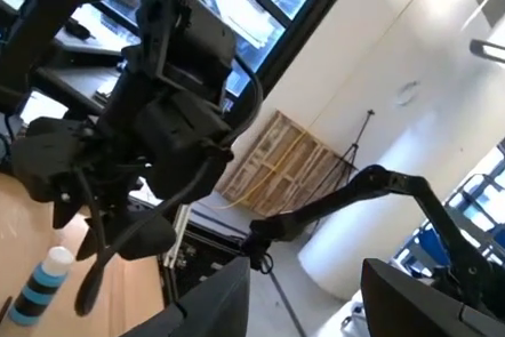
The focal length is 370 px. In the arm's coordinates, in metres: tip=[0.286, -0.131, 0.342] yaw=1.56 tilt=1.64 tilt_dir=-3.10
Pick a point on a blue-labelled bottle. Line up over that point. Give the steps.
Blue-labelled bottle: pixel (47, 278)
Spot straight below the gripper: below the image
Gap right in the image ≈ -0.123 m
Gap up in the image ≈ 0.271 m
Image right, in the arm's axes = (cos(yaw), sin(yaw)) = (cos(1.56), sin(1.56)) = (0.011, 1.000)
Image up, in the arm's axes = (-sin(yaw), cos(yaw)) = (-1.000, 0.011)
Move = gap right · image right + gap up · image up = -0.123 · (0.011, 1.000) + 0.271 · (-1.000, 0.011) = (-0.272, -0.120) m
Target = tip + move = (0.286, -0.131) + (-0.272, -0.120) = (0.014, -0.251) m
Length of the move = √((-0.272)² + (-0.120)²) = 0.297 m
Lined up already (within 0.02 m)? 0.297 ≥ 0.02, so no
